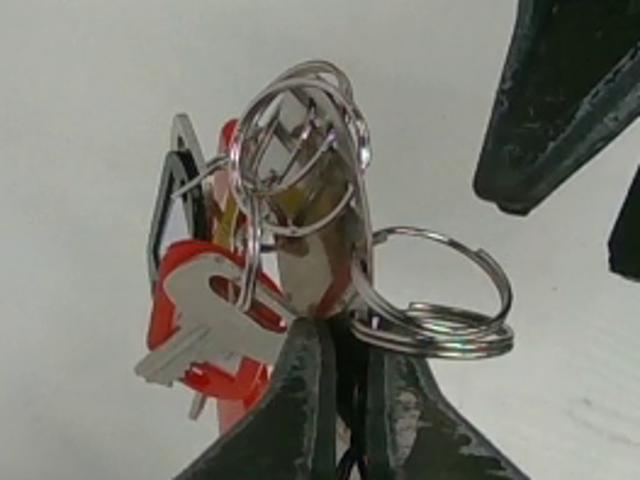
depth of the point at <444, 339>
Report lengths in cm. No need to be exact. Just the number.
13
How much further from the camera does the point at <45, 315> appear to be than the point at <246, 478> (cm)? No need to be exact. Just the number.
22
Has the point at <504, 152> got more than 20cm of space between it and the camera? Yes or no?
No
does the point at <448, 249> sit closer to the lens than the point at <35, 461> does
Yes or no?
No
